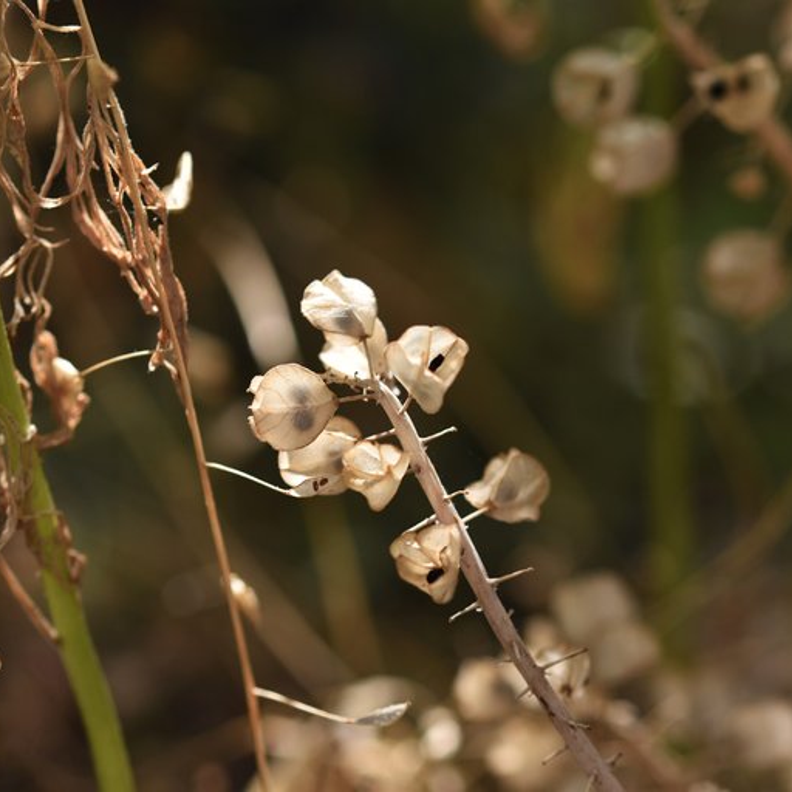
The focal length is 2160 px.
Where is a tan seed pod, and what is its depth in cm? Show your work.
Position in the image: (290, 407)
Edge pixels: (254, 432), (324, 382)
Apparent size = sqrt((324 - 254)**2 + (432 - 382)**2) = 86 px
Physical size ~ 1.0 cm
Depth = focal length * physical size / apparent size = 2160 * 1.0 / 86 = 25.1 cm
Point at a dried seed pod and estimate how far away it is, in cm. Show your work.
Position in the image: (58, 381)
Edge pixels: (37, 333), (76, 427)
Apparent size = sqrt((76 - 37)**2 + (427 - 333)**2) = 102 px
Physical size ~ 1.3 cm
Depth = focal length * physical size / apparent size = 2160 * 1.3 / 102 = 27.5 cm
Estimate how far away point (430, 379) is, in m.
0.261
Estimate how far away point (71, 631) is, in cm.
27.3
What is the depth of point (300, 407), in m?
0.254
